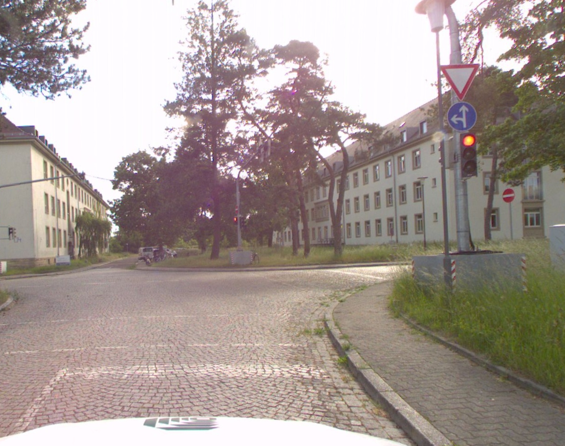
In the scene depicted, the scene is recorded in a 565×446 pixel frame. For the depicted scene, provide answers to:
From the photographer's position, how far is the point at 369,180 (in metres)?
64.4

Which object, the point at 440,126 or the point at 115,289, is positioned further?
the point at 115,289

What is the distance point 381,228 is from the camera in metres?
62.2

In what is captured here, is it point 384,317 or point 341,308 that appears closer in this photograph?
point 384,317

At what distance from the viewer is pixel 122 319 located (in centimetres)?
888

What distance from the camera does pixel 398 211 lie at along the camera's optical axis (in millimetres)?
57836

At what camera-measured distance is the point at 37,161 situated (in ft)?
129

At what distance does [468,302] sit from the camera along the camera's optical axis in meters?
7.76

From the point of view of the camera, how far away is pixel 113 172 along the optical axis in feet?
156

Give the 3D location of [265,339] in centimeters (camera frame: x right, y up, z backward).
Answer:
(-34, -188, -735)

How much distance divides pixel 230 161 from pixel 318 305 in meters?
29.3

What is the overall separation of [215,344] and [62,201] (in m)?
50.2

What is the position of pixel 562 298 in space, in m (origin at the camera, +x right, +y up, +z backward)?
(3.11, -0.89, -6.08)

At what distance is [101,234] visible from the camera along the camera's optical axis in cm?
5781

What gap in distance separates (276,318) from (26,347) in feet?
16.3

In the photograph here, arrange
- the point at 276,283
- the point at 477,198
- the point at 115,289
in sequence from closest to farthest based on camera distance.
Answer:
the point at 115,289 < the point at 276,283 < the point at 477,198

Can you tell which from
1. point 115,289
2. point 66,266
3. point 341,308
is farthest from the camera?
point 66,266

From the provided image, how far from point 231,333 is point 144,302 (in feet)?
16.5

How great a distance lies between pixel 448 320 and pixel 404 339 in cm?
71

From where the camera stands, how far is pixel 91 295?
1381cm

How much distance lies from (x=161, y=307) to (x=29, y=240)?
3291 cm

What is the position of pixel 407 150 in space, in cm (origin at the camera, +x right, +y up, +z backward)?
(1313, 796, -5580)
